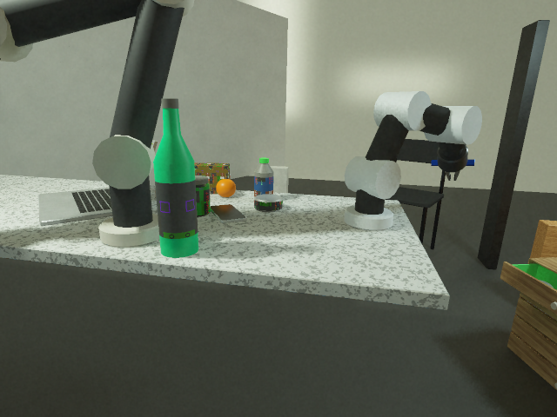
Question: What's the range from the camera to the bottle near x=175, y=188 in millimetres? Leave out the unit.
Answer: 639

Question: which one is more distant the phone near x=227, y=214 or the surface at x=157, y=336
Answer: surface at x=157, y=336

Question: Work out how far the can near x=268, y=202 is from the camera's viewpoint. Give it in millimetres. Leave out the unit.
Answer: 977

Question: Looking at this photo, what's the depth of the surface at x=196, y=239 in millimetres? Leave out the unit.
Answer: 698

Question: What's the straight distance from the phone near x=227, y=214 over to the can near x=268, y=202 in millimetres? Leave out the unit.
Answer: 122

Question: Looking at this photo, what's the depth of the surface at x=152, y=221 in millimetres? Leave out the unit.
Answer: 784

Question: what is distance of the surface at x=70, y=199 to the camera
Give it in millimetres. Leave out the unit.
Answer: 1038

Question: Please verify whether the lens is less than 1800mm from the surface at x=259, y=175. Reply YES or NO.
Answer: YES.

